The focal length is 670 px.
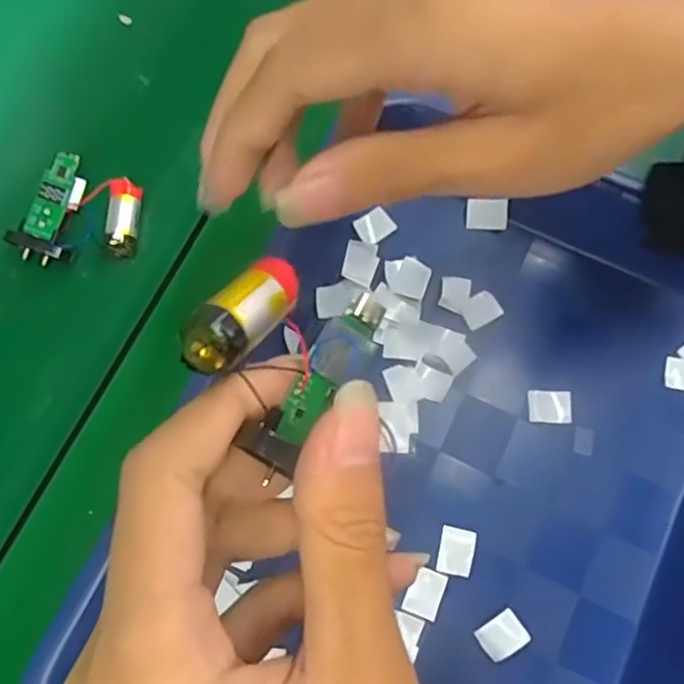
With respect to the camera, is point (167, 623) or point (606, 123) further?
point (606, 123)

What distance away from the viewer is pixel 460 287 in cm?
33.3

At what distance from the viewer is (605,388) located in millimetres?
322

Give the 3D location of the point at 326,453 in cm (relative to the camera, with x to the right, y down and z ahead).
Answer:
(-0.3, 2.4, 14.1)

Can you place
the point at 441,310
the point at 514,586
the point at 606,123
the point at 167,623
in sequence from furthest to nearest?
the point at 441,310 → the point at 514,586 → the point at 606,123 → the point at 167,623

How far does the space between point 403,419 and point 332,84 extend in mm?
178

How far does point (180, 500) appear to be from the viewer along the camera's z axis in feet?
0.446

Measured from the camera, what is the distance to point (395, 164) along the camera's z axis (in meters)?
0.182

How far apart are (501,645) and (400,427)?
10.3 centimetres

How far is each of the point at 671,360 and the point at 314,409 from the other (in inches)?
9.07

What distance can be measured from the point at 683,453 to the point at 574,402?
0.183 ft

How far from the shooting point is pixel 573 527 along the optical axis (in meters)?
0.305

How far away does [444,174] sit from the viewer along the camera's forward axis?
7.24 inches

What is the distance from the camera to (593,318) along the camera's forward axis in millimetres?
333

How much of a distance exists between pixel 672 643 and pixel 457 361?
0.635ft

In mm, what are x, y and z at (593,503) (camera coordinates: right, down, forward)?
(116, 75, 308)

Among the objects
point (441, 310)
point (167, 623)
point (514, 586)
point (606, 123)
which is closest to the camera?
point (167, 623)

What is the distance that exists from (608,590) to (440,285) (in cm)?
15.9

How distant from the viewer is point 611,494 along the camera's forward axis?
309 mm

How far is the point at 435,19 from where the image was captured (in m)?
0.161

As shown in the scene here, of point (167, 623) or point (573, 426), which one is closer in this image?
point (167, 623)

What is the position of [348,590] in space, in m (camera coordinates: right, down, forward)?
(0.001, 0.051, 0.137)

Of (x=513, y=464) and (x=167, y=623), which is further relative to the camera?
(x=513, y=464)
